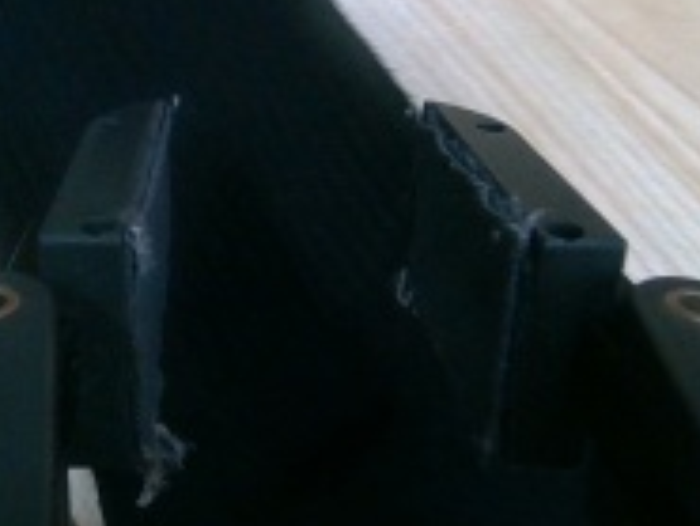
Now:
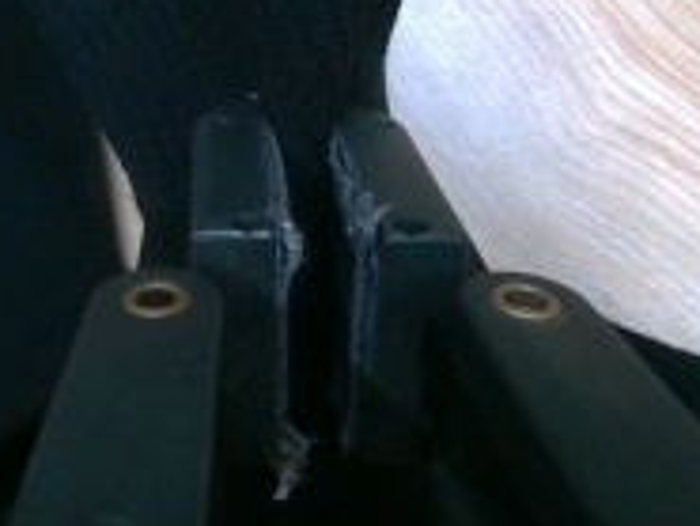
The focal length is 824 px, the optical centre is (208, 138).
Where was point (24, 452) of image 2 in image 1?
on the gripper
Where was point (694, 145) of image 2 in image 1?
out of view
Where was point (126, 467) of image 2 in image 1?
on the gripper
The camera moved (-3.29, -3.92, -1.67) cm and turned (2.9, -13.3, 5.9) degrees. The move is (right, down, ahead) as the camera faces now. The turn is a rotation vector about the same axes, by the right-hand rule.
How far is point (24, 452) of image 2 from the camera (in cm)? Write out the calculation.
Same point in image 1: it moves with the camera, so can't triangulate
Depth by eye ≈ 6.4 cm
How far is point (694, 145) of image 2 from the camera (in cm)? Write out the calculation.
Same point in image 1: out of view, so can't triangulate
Depth by eye ≈ 16.2 cm
